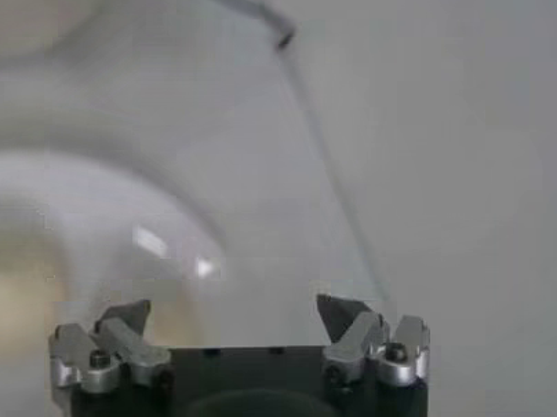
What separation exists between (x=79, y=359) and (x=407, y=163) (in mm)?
355

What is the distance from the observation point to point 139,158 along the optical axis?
38.0 cm

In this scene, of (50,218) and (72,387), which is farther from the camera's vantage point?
(50,218)

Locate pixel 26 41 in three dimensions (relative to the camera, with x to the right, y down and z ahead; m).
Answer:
(-0.211, -0.140, 0.357)

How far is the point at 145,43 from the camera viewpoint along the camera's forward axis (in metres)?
0.430

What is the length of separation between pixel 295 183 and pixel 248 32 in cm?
18.8

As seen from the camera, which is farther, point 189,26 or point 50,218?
point 189,26

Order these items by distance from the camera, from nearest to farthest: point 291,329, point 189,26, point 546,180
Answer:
point 546,180, point 291,329, point 189,26

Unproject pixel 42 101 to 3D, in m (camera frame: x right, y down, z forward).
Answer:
(-0.195, -0.089, 0.354)

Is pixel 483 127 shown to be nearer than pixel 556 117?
No

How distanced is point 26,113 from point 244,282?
225mm

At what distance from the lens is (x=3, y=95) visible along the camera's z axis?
339 millimetres

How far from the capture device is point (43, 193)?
12.17 inches

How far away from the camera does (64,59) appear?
1.241 ft

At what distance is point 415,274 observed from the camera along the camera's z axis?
0.446 m

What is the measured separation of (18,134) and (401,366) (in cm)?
32.3

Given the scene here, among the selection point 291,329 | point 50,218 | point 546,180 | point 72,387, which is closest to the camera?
point 72,387

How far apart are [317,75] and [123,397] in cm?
42.2

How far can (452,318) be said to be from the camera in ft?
1.398

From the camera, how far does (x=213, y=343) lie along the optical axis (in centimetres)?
34.2

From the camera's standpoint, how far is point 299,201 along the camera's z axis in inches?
17.82

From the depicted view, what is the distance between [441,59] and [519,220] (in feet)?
0.466

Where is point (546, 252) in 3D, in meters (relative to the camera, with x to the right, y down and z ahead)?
(0.196, 0.033, 0.359)
